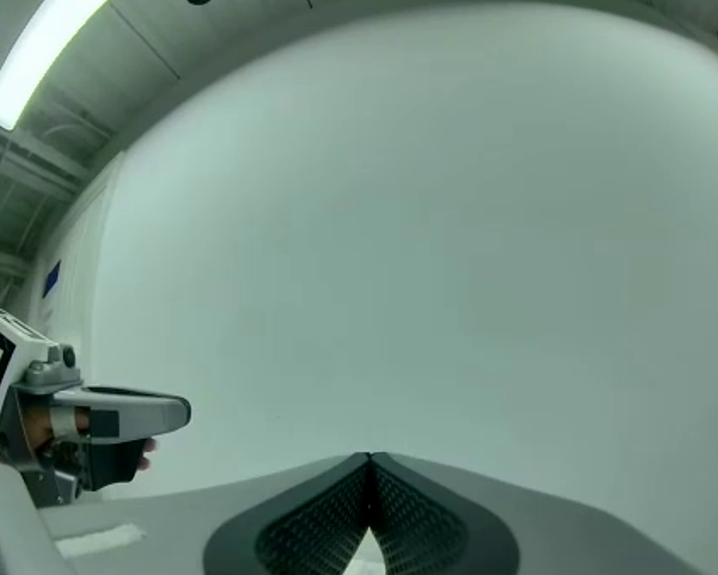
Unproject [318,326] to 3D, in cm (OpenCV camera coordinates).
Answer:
(-6.5, 6.1, 40.0)

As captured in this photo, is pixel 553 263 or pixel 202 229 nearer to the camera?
pixel 553 263

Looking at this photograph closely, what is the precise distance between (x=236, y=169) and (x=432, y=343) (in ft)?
1.919

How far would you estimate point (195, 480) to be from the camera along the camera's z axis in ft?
1.241

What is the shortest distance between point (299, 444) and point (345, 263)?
0.979 ft

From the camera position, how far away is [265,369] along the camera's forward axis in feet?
1.323

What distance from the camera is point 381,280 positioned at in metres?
0.396

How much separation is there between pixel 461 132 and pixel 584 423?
536 millimetres

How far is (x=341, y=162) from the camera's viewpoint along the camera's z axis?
0.492 meters

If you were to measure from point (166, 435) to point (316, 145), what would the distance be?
693 mm

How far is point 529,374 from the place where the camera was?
0.297 meters

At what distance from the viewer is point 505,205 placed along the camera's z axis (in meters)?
0.381

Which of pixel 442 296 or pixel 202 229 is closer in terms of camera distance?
pixel 442 296

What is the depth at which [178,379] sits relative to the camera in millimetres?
451

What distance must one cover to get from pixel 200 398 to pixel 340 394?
0.952 ft

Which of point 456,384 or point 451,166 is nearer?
point 456,384

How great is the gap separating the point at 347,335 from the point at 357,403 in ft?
0.339

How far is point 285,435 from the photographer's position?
0.360 m

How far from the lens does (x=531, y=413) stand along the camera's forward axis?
0.280m

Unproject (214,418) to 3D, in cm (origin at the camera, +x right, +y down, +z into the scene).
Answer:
(-27.3, 23.2, 40.3)

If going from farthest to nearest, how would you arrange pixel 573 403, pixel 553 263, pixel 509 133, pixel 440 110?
pixel 440 110
pixel 509 133
pixel 553 263
pixel 573 403

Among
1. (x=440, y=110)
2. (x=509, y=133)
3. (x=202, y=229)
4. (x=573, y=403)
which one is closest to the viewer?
(x=573, y=403)

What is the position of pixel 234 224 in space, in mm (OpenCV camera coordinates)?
(-259, -137, 520)
